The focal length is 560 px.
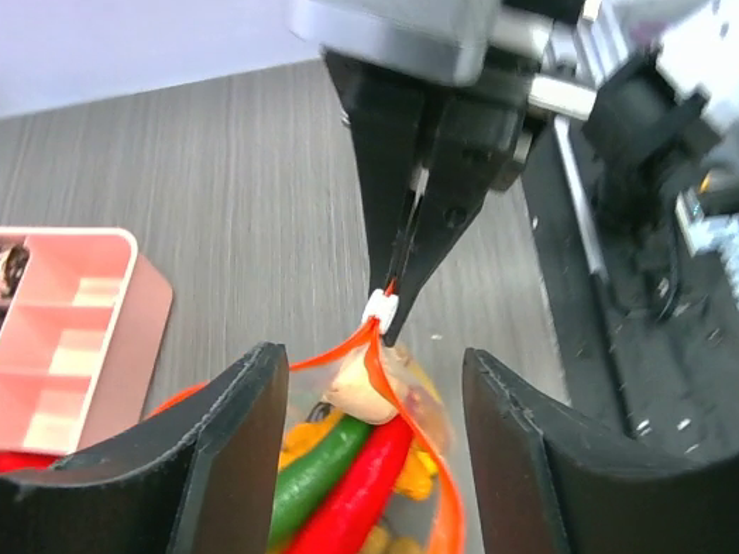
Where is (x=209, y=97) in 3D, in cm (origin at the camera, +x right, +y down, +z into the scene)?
(-18.3, -20.5, 64.4)

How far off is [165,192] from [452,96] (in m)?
0.50

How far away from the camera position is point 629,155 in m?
0.37

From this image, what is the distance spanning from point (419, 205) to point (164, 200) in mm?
457

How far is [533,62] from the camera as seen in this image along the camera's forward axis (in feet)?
0.50

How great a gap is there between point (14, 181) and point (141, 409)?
1.140ft

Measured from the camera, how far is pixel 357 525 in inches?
11.19

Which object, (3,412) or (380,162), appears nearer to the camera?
(380,162)

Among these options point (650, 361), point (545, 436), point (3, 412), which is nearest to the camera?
point (545, 436)

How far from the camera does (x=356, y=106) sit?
0.520ft

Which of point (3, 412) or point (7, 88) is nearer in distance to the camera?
point (3, 412)

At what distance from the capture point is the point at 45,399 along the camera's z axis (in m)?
0.51

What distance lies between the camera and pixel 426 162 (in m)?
0.19

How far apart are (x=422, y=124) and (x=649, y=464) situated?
0.13 m

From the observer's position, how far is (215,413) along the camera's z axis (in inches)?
3.79

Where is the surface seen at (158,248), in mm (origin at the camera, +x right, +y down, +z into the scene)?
(-211, -28, 562)

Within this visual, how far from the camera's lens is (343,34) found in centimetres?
11.9

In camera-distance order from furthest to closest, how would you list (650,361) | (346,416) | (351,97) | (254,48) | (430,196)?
1. (254,48)
2. (650,361)
3. (346,416)
4. (430,196)
5. (351,97)

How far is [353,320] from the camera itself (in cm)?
48.5

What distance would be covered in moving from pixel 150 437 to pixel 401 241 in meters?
0.14

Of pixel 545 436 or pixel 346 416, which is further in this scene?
pixel 346 416

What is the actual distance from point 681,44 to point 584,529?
1.250ft

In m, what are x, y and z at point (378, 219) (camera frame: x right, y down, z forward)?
(0.003, -0.021, 0.201)
